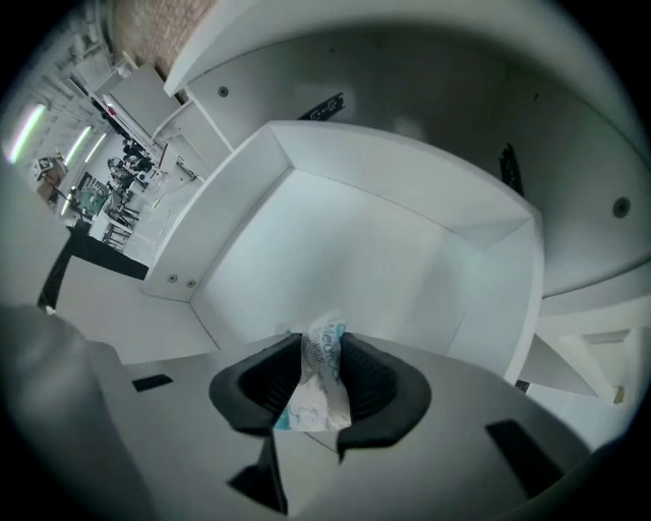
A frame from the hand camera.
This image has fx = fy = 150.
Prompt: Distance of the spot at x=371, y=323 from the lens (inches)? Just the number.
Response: 8.7

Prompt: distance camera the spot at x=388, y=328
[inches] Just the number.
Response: 8.3

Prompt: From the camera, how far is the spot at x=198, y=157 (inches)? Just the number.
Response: 19.2

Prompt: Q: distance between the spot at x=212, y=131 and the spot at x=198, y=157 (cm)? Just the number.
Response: 12.4

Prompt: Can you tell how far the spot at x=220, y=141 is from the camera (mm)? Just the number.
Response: 505

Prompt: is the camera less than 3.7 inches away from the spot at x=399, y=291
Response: no

